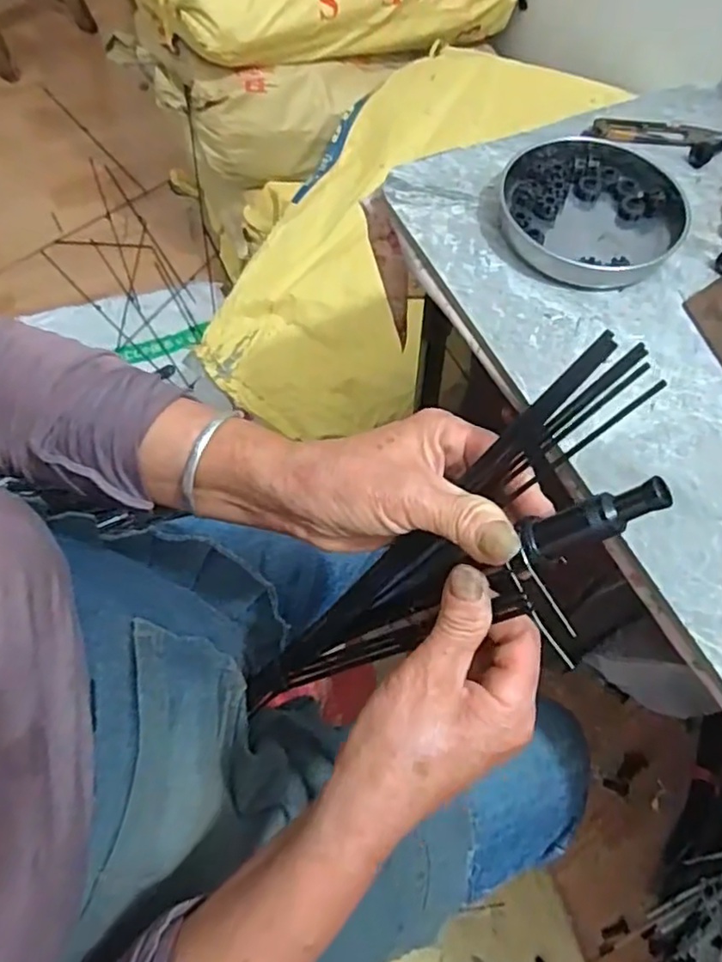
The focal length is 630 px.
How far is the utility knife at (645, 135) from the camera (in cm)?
54.7
